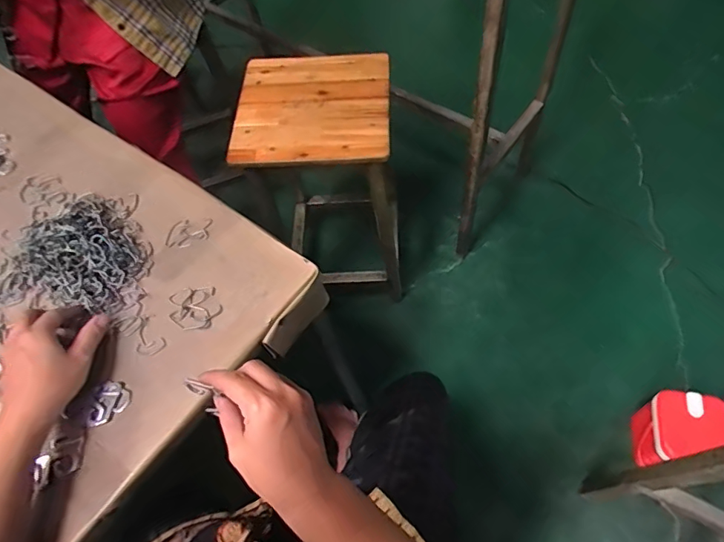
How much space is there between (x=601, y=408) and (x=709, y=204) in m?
0.839

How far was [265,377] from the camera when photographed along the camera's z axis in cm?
38.5

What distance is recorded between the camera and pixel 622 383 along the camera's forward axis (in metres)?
1.268

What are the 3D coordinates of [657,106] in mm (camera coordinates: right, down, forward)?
(1134, -632, 1714)

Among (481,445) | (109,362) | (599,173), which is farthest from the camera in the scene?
(599,173)

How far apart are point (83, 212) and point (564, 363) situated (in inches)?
45.73

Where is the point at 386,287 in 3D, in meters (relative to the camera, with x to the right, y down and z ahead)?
(0.071, 0.044, 1.311)

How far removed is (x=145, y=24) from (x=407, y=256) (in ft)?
3.039

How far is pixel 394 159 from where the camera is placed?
1.581 m

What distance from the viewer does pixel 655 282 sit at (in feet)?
4.539

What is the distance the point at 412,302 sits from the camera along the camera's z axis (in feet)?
4.534

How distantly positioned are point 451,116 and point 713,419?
1.090m

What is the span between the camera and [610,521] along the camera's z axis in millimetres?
1090

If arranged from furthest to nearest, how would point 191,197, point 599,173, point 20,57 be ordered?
1. point 599,173
2. point 20,57
3. point 191,197

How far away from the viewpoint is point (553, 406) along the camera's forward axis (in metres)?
1.206

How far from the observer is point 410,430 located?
0.598 metres

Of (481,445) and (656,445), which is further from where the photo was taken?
(481,445)

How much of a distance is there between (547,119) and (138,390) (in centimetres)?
165.1

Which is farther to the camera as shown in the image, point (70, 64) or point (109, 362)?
point (70, 64)

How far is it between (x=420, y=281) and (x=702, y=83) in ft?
4.604

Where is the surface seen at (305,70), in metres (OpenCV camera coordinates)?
(-0.120, -0.433, 1.023)

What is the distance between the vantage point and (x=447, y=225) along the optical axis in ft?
5.011

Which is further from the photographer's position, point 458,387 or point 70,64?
point 458,387
